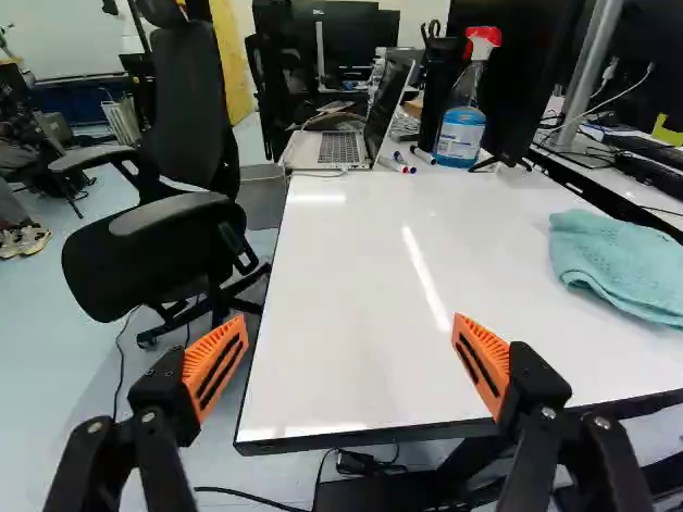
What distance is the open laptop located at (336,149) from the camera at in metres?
approximately 0.709 meters
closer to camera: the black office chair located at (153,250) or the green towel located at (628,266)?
the green towel
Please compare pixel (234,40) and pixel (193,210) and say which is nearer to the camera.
pixel (193,210)
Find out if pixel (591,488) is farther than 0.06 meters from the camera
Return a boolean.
true
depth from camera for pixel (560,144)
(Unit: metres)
approximately 0.728 meters
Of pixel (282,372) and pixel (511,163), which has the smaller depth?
pixel (282,372)
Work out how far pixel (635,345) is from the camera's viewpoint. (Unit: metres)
approximately 0.249 meters
